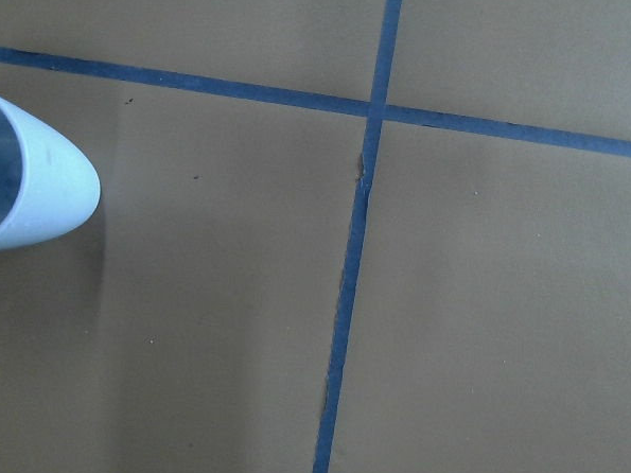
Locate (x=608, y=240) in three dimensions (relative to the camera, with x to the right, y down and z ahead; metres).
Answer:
(0.194, 0.002, 0.325)

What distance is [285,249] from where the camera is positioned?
12.70 inches

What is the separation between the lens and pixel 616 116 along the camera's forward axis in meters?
0.322

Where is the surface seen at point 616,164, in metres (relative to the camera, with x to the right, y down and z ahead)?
(0.198, -0.047, 0.323)

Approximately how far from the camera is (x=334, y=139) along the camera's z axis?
1.053ft

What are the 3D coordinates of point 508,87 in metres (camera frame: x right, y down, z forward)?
(0.126, -0.097, 0.321)

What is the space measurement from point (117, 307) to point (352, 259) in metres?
0.158

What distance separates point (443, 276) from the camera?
32.4 cm

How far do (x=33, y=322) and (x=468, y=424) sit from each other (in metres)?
0.296

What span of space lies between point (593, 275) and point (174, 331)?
0.918 feet

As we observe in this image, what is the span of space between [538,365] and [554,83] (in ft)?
0.611

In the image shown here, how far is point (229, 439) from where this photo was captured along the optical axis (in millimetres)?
326

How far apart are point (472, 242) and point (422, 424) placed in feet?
0.414

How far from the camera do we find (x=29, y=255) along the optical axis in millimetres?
321

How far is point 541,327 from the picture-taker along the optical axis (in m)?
0.326

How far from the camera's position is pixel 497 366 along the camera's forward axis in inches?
12.84

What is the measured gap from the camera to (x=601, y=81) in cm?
32.2

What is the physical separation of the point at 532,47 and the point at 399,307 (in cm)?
19.1
